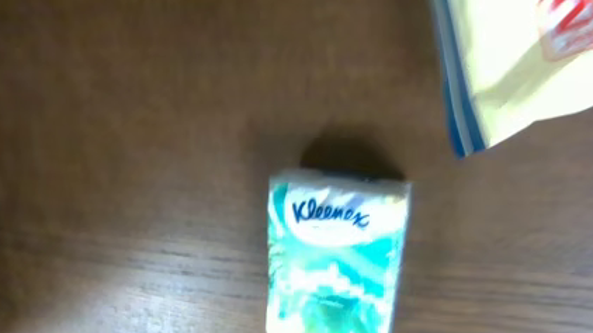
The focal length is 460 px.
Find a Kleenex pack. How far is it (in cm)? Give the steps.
Location: (339, 217)
Endpoints: (268, 256), (398, 272)
Size in pixels = sqrt((398 - 268)^2 + (272 - 256)^2) = 131 px
Real size: about 5.0 cm
Distance from the camera = focal length * real size / size in pixels = 460 * 5.0 / 131 = 17.6 cm
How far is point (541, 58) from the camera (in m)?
0.134
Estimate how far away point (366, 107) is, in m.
0.181
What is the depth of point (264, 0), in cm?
18.1
